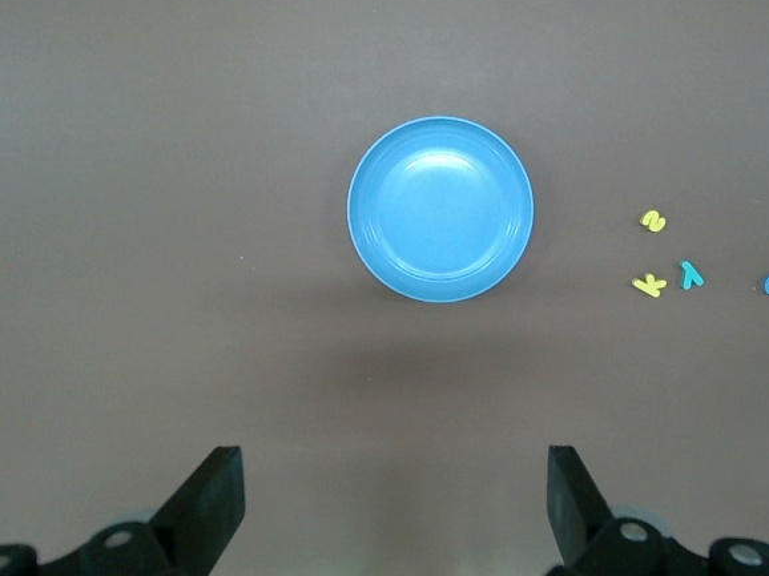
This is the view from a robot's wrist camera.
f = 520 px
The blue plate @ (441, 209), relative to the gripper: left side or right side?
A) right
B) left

A

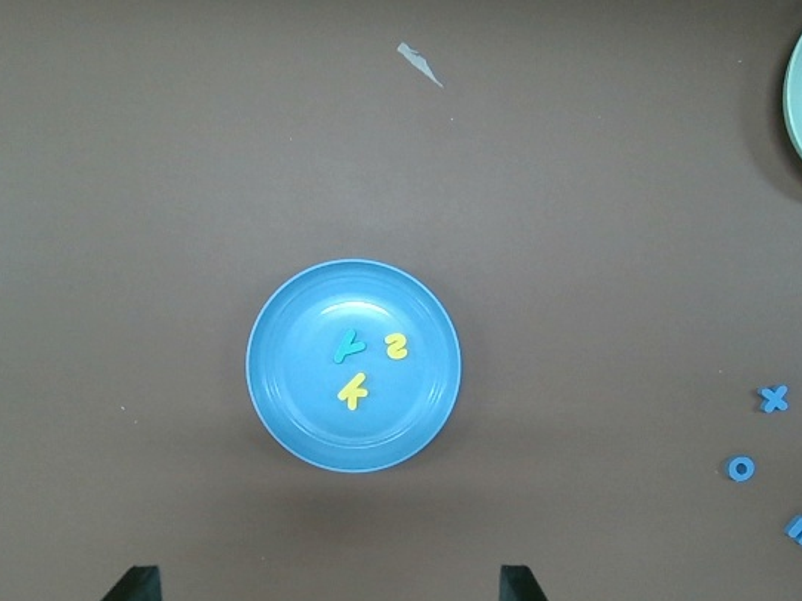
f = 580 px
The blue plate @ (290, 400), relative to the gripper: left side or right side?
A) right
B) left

B

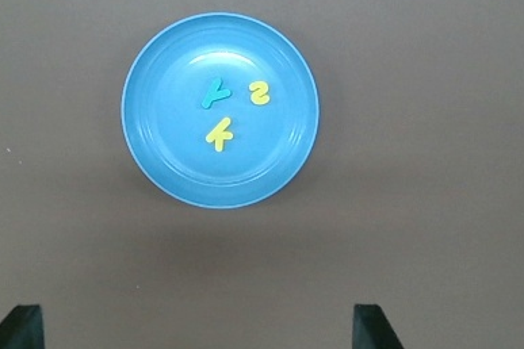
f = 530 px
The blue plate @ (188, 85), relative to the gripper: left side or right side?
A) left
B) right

A

